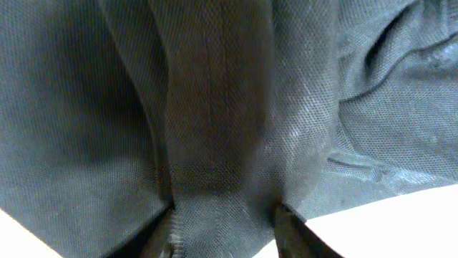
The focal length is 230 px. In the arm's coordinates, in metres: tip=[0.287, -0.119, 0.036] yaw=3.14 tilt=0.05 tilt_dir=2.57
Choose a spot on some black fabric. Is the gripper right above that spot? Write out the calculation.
Black fabric: at (218, 108)
Where the gripper would land: (227, 211)
Offset right in the picture ≈ -0.003 m
Offset up in the picture ≈ 0.045 m
Picture right, in the arm's axes = (cos(yaw), sin(yaw)) = (cos(3.14), sin(3.14)) = (-1.000, 0.002)
Picture up, in the arm's axes = (-sin(yaw), cos(yaw)) = (-0.002, -1.000)
Move = offset right * picture right + offset up * picture up = -0.003 * (-1.000, 0.002) + 0.045 * (-0.002, -1.000) = (0.003, -0.045) m
New position = tip + move = (0.287, -0.119) + (0.003, -0.045) = (0.290, -0.164) m
Distance to move = sqrt(0.003^2 + (-0.045)^2) = 0.045 m
Lined up (within 0.02 m)? 0.045 >= 0.02, so no
